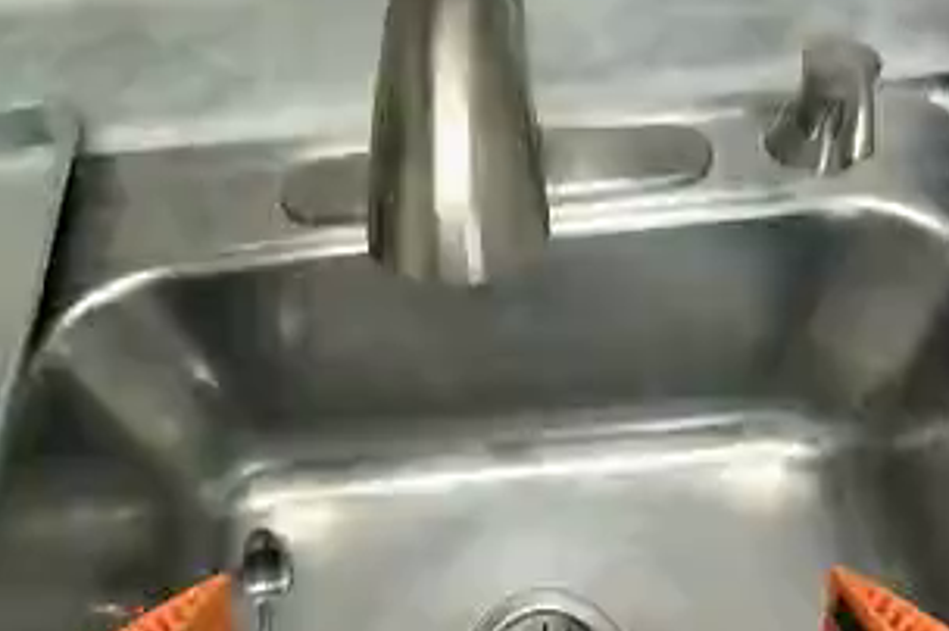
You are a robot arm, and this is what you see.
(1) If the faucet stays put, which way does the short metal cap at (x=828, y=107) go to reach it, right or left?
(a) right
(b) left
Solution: b
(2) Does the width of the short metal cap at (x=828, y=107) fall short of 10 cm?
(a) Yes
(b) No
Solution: a
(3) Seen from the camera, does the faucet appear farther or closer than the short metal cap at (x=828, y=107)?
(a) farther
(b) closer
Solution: b
